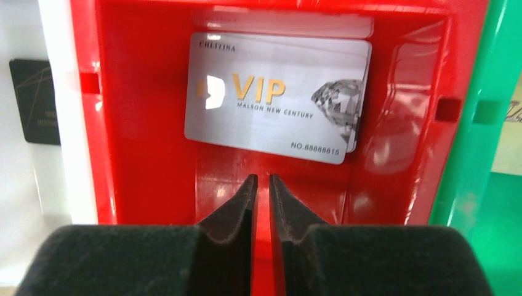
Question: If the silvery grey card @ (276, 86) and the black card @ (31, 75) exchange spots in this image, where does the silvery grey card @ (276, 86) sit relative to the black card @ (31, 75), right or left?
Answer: Left.

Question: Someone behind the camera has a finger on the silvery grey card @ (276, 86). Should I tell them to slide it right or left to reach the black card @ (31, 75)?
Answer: Left.

